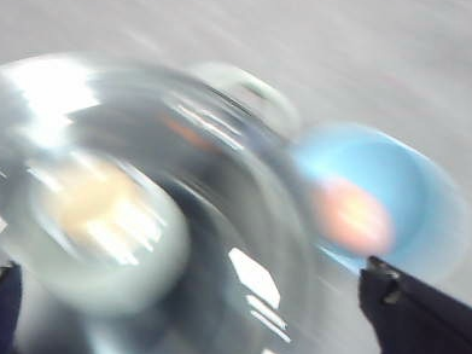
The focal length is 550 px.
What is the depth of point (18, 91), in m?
0.321
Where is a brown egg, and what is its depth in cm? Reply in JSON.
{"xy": [354, 220], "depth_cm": 41.8}
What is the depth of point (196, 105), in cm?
32.9
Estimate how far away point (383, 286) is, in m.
0.106
